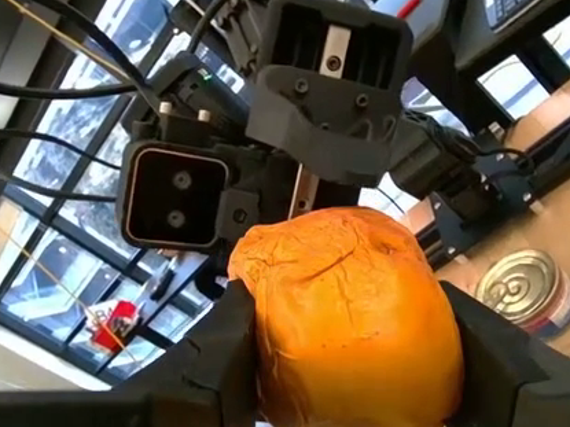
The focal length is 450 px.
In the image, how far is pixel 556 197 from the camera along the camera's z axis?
19.74 inches

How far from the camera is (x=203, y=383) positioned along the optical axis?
0.202 ft

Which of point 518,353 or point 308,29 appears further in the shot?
point 308,29

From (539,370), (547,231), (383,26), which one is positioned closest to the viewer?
(539,370)

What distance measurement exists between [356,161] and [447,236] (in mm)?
457

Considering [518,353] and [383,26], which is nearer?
[518,353]

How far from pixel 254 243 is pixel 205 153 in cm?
11.3

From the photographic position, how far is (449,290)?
0.315ft

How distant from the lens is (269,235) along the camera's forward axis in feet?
0.35

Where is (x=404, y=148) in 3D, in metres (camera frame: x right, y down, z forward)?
(0.135, -0.073, 0.504)

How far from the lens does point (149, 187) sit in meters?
0.21

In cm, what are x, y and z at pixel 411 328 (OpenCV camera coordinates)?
(2.3, 2.1, 8.1)

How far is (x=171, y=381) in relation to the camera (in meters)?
0.06

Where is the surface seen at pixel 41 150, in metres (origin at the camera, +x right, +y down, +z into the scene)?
(-1.662, -0.430, 3.058)

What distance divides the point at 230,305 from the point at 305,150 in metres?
0.09

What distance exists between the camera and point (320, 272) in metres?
0.09

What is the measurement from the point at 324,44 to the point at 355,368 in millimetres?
138

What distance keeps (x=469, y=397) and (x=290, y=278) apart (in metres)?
0.04

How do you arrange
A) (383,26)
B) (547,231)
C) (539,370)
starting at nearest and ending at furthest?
1. (539,370)
2. (383,26)
3. (547,231)

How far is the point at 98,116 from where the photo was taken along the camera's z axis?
2905 millimetres

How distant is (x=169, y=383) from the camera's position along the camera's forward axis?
60mm

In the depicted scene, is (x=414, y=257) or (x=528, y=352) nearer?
(x=528, y=352)
